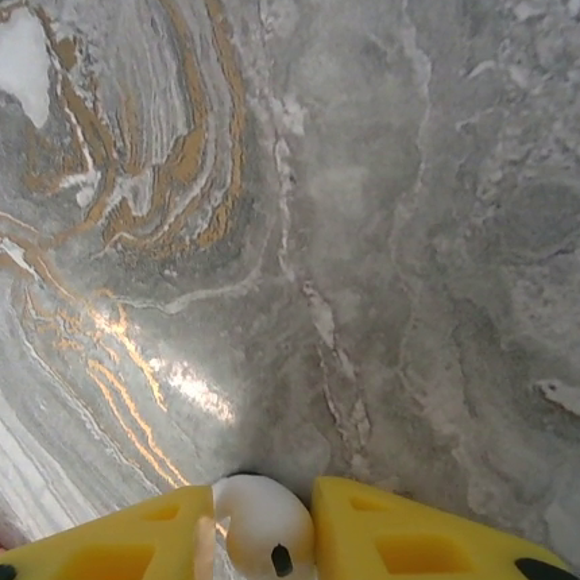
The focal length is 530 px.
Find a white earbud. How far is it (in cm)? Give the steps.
Position in the image: (270, 538)
Edges: (227, 551), (311, 523)
Apparent size = sqrt((311 - 227)**2 + (551 - 523)**2) = 89 px
Physical size ~ 1.5 cm
Depth = focal length * physical size / apparent size = 530 * 1.5 / 89 = 8.9 cm
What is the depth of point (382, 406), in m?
0.087
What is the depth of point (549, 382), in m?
0.077
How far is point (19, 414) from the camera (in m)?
0.117
